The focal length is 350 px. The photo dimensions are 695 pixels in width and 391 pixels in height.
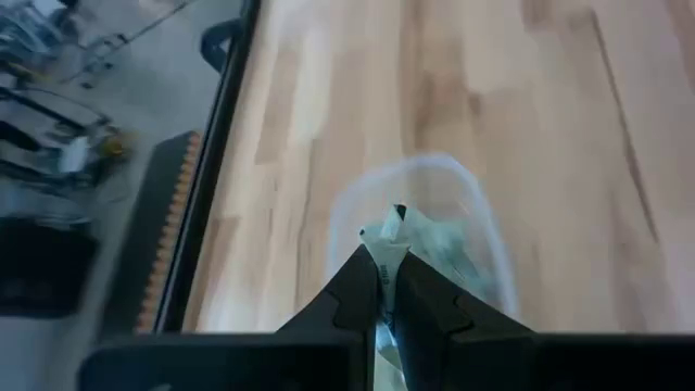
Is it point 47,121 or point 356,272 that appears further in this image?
point 47,121

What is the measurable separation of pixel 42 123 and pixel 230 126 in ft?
10.757

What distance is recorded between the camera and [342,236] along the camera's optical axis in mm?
274

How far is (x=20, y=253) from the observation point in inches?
74.36

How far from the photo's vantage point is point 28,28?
3.048 metres

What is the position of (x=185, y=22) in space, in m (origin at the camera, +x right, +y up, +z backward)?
(-1.363, 1.455, -2.871)

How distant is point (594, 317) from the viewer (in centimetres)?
17.6

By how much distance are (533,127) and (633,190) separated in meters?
0.067

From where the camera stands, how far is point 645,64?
0.208m

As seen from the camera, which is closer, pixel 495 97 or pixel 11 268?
pixel 495 97

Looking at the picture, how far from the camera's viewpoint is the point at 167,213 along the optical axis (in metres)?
1.932

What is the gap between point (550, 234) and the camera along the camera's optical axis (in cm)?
20.0

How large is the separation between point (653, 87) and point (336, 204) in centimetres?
21.8

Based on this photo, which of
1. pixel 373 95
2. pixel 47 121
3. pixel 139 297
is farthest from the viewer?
pixel 47 121

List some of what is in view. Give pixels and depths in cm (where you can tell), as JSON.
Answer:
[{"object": "sachet", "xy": [393, 221]}, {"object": "tub", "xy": [467, 217], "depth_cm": 22.9}]

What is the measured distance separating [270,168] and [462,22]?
0.216 metres

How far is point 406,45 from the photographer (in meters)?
0.317

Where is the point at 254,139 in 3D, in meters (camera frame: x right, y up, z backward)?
(-0.104, 0.064, -0.380)
